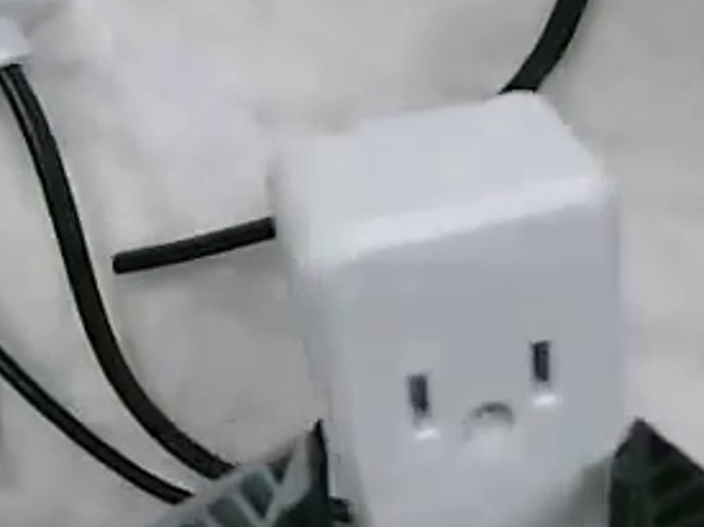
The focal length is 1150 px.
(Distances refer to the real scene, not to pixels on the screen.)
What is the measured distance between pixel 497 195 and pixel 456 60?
0.07 metres

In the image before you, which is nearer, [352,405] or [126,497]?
[352,405]

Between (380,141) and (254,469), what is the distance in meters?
0.04

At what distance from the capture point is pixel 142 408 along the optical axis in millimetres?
206

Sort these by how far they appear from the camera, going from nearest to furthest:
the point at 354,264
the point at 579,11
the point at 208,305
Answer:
1. the point at 354,264
2. the point at 579,11
3. the point at 208,305

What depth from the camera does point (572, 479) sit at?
12.3 cm

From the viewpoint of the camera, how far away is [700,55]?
0.562ft

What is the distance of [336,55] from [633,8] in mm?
48

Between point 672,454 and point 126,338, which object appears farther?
point 126,338

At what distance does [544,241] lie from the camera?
11.3 centimetres

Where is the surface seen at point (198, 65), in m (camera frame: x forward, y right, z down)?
(0.197, -0.026, -0.034)

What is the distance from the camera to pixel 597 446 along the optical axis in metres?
0.12

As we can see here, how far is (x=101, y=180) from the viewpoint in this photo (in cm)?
20.7

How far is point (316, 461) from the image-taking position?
0.397 ft

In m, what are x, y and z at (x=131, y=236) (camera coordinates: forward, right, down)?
(0.208, -0.039, -0.005)

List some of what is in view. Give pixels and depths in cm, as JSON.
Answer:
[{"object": "held socket", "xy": [464, 374], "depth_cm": 11.7}]

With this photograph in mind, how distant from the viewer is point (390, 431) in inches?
4.65

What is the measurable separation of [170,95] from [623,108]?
0.252 ft
